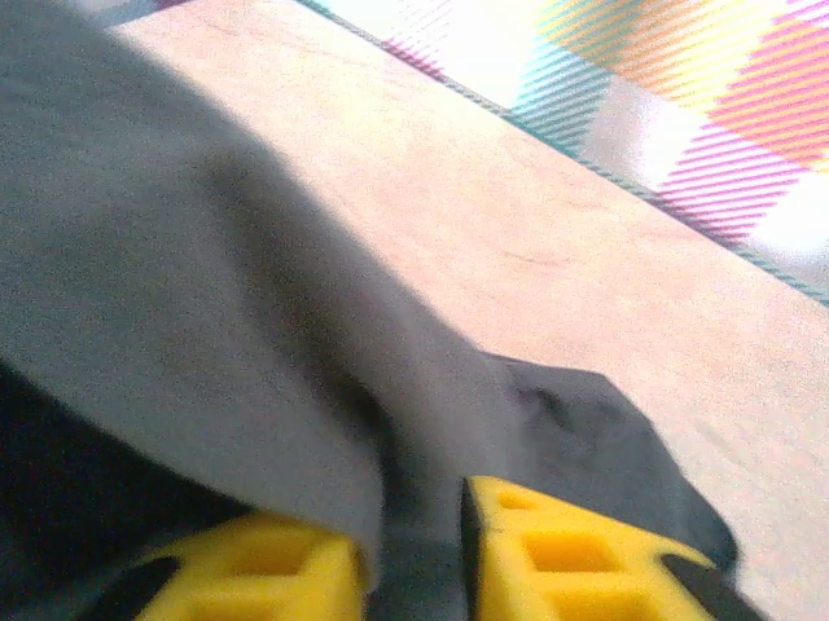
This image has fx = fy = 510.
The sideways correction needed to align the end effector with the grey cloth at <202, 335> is 1.1 inches to the left.
